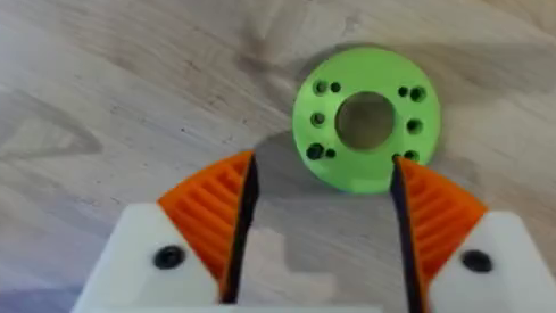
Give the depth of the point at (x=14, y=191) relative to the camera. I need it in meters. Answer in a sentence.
It's about 0.306 metres away.

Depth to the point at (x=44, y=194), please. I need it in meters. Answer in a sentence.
It's about 0.303 metres away.

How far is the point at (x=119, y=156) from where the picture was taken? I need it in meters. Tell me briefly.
0.293 metres from the camera.

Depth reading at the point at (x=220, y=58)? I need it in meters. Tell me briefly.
0.275 metres or so.

